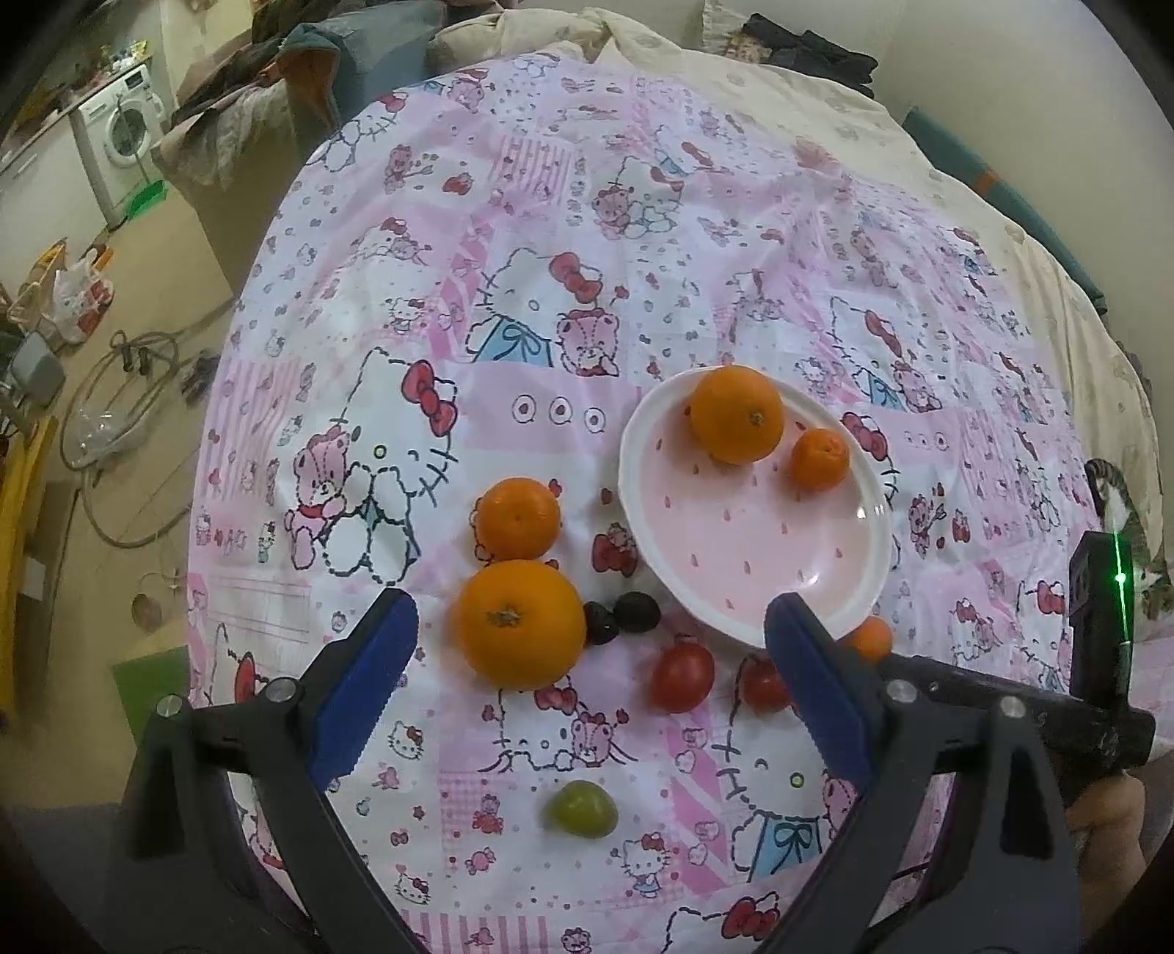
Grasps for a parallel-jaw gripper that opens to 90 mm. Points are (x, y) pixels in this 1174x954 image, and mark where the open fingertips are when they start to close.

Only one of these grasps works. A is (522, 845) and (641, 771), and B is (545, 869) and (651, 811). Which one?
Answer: A

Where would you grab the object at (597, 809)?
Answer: [[546, 840], [619, 776]]

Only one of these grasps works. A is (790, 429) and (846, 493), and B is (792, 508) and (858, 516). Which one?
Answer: A

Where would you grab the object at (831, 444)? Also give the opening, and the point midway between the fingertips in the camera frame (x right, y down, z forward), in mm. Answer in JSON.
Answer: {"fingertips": [[792, 424], [845, 497]], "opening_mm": 64, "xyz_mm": [161, -8, 288]}

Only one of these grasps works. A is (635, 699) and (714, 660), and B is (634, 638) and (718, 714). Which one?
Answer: B

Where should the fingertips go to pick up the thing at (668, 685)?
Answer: [[634, 667], [717, 687]]

